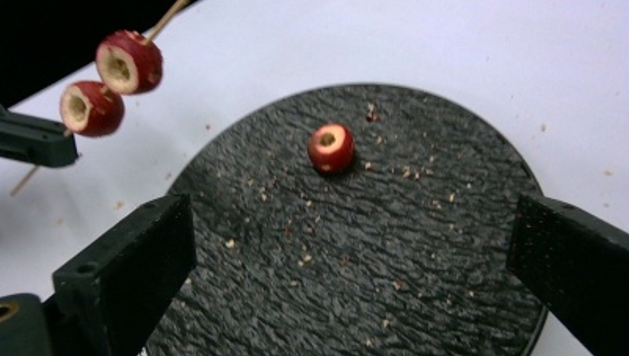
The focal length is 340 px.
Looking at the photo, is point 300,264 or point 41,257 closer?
point 300,264

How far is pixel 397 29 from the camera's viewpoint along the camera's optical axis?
0.31m

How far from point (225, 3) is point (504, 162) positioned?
16.49 inches

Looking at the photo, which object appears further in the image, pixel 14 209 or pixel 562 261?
pixel 14 209

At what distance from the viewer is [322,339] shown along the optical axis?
15.2 centimetres

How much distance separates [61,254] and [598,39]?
16.04 inches

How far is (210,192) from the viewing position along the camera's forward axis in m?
0.22

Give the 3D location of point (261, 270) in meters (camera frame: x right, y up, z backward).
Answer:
(-0.028, -0.049, -0.183)

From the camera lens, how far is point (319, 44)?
325 mm

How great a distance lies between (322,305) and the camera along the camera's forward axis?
16.3 cm

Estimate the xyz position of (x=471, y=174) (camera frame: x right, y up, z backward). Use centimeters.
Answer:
(8.3, 0.2, -17.8)

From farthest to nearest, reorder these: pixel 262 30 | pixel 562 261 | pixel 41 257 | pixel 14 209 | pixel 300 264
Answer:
1. pixel 262 30
2. pixel 14 209
3. pixel 41 257
4. pixel 300 264
5. pixel 562 261

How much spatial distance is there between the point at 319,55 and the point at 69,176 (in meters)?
0.24

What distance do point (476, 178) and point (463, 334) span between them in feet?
0.26

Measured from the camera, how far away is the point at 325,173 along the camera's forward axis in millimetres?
212

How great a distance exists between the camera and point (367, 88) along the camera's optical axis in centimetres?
23.2

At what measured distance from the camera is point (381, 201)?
19.0cm

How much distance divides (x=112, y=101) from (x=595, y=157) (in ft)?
0.87

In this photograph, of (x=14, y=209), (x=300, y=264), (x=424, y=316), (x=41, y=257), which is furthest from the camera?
(x=14, y=209)

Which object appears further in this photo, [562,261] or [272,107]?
[272,107]

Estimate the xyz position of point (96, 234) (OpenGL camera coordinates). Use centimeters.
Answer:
(-15.6, -4.0, -24.5)

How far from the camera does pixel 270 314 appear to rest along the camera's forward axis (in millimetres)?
166
